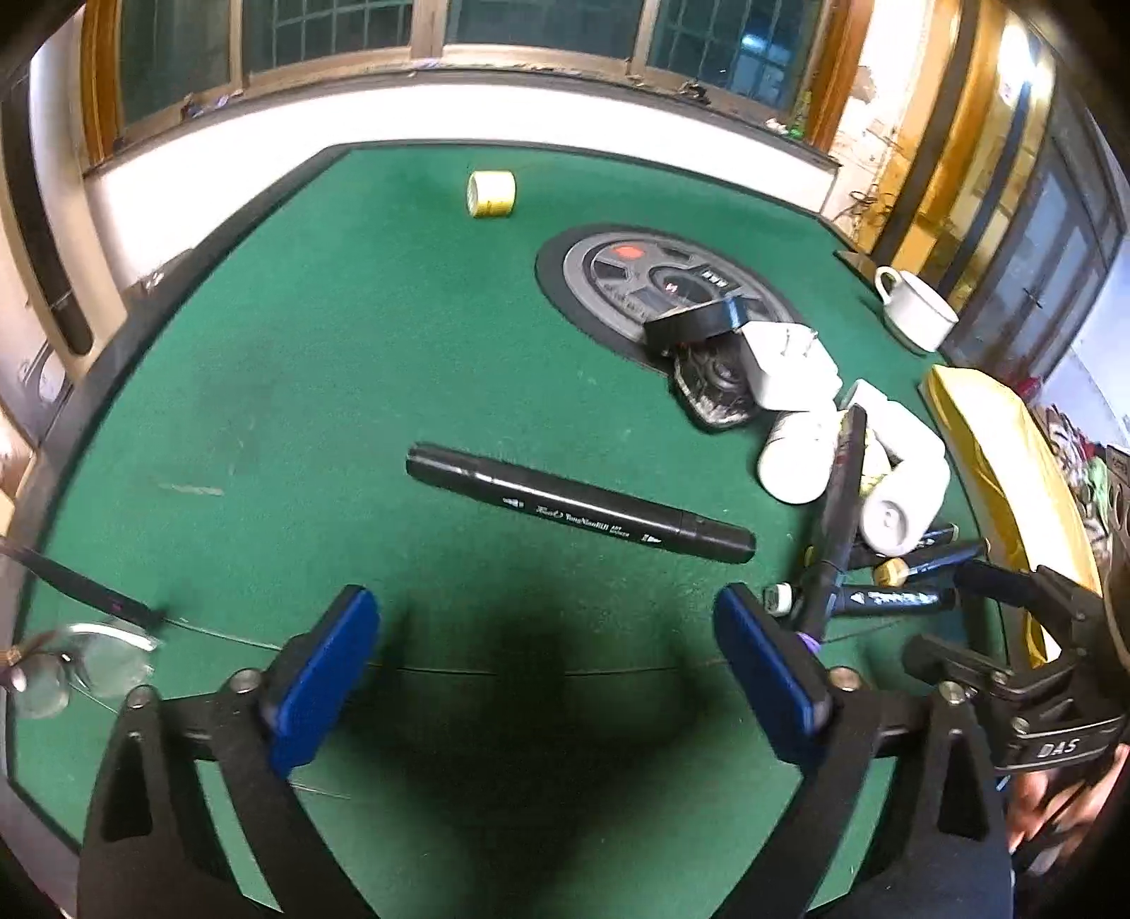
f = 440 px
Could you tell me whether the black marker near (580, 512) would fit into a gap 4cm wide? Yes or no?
Yes
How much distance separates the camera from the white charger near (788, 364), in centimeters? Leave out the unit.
17.2
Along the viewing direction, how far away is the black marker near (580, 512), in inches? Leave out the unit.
6.3
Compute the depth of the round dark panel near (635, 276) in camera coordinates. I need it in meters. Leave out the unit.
0.289
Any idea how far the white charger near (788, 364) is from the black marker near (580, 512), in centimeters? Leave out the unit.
11.7
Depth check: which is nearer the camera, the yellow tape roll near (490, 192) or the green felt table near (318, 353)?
green felt table
